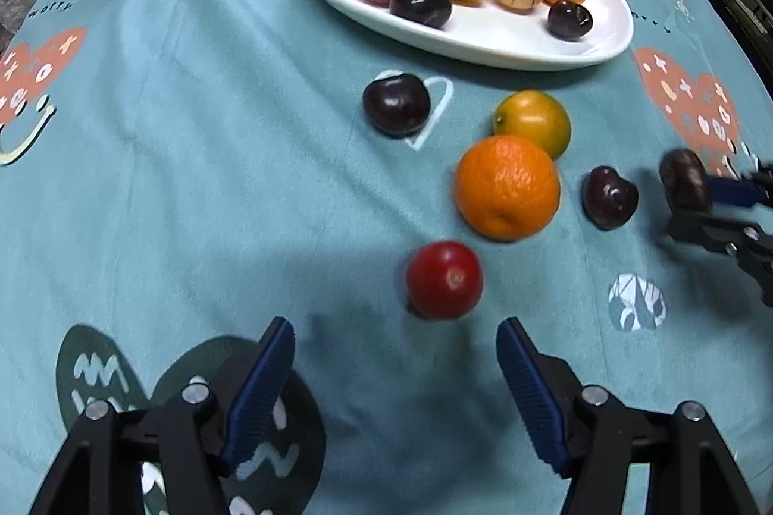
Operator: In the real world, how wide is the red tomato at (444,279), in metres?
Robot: approximately 0.029 m
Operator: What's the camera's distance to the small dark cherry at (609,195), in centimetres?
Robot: approximately 16.1 cm
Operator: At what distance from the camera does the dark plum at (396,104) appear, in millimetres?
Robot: approximately 161 mm
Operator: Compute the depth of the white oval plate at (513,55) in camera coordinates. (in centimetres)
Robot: approximately 15.8 cm
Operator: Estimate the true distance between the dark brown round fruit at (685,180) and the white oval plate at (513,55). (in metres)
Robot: approximately 0.107 m
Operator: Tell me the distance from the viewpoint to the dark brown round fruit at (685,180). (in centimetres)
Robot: approximately 13.8 cm
